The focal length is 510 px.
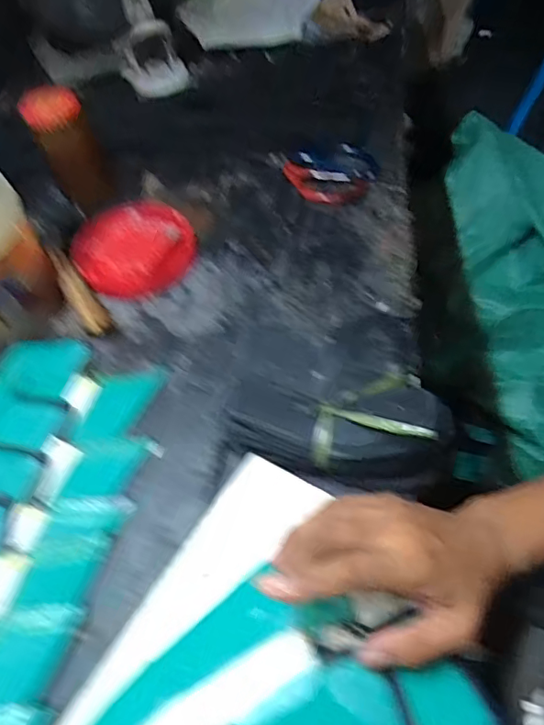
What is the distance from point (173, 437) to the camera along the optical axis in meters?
0.427

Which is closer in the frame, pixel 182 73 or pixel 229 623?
pixel 229 623

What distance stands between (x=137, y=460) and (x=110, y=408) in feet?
0.182

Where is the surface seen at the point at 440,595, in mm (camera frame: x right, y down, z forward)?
(94, 129, 286)

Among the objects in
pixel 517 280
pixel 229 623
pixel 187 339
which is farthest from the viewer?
pixel 517 280

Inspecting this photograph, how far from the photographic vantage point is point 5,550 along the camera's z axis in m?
0.371

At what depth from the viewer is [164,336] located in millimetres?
493

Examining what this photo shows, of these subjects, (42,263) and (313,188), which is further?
(313,188)

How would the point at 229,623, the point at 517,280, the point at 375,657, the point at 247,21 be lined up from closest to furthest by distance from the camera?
the point at 375,657 < the point at 229,623 < the point at 247,21 < the point at 517,280

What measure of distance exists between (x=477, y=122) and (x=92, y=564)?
994 millimetres

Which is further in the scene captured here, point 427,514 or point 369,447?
point 369,447

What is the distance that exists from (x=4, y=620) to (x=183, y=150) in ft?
1.885

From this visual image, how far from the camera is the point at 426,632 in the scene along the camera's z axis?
281 mm

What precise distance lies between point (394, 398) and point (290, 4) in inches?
29.60

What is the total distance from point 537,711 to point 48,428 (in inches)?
15.45

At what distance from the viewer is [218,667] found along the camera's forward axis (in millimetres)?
299

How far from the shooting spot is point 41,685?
0.327 m

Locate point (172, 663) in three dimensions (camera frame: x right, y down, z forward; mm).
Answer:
(-57, 174, 307)

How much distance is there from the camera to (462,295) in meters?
0.954

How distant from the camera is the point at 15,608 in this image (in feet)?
1.148

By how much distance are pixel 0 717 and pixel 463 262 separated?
2.991 ft

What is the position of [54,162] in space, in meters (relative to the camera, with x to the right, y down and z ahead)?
(-0.238, -0.220, 0.575)

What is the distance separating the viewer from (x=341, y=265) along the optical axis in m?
0.519
